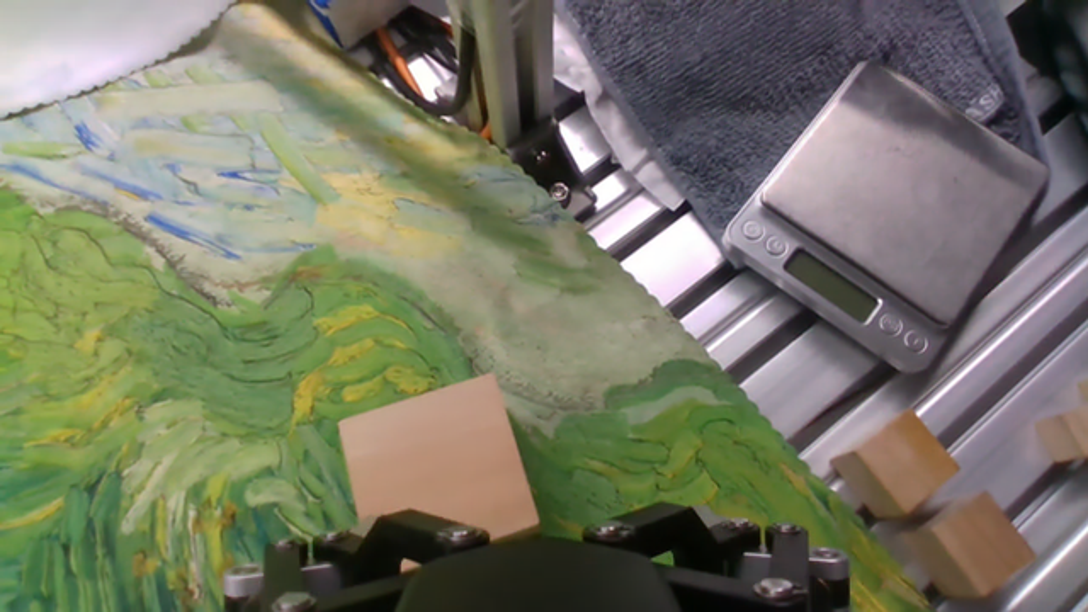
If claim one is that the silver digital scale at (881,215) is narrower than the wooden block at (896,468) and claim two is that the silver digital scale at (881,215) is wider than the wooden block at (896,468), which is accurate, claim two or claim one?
Claim two
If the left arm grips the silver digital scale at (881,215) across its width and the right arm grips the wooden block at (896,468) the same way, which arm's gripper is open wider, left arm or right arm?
Left arm
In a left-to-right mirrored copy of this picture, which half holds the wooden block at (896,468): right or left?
Left
